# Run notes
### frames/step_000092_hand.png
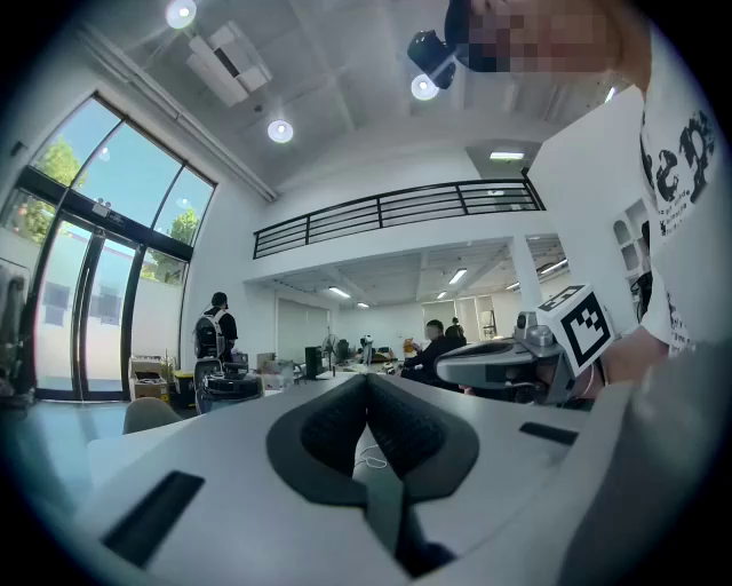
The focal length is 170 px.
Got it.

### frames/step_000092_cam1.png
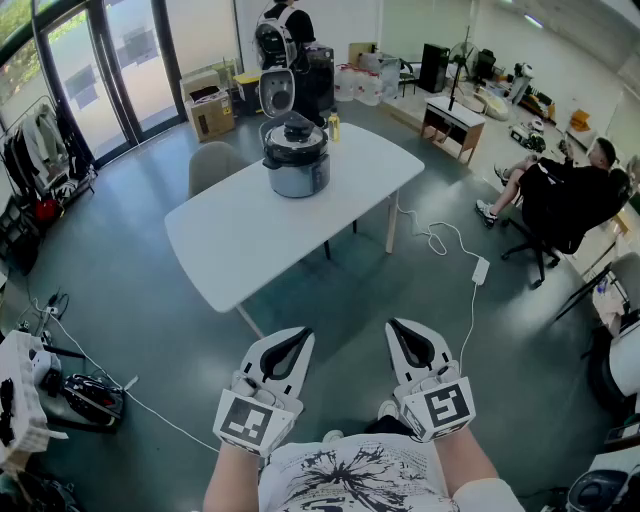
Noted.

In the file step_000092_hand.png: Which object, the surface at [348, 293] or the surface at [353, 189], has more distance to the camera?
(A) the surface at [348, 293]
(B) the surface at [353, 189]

(A)

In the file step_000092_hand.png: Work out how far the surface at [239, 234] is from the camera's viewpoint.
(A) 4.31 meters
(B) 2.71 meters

(A)

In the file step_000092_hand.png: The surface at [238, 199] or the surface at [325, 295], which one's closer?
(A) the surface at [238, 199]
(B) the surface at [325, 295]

(A)

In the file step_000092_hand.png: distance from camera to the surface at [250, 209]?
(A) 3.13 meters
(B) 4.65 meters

(B)

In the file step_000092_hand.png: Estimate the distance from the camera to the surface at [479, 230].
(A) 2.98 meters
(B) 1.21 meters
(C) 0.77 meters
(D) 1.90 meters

(A)

